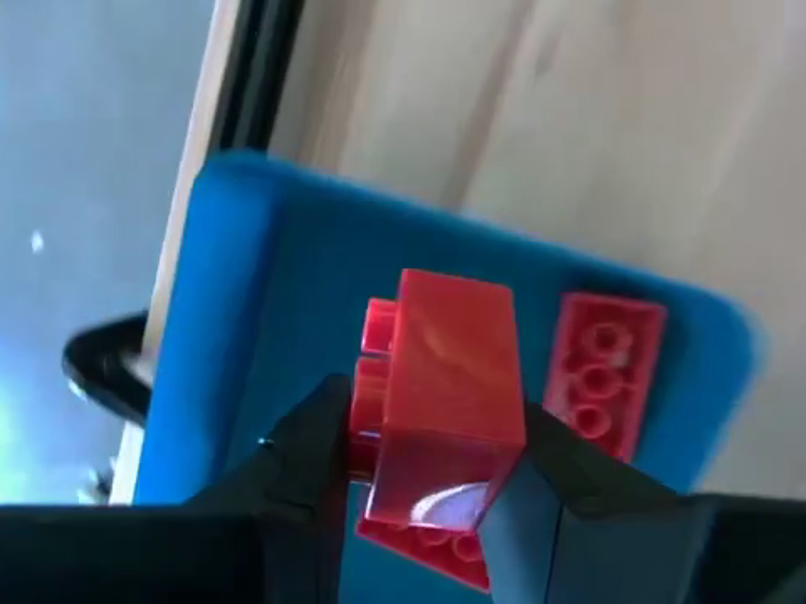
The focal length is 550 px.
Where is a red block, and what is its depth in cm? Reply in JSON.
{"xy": [610, 328], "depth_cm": 20.0}
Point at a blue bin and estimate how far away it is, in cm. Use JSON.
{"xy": [304, 242], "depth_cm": 25.4}
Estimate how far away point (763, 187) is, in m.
0.196
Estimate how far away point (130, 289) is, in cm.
138.9
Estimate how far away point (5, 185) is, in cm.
145.9
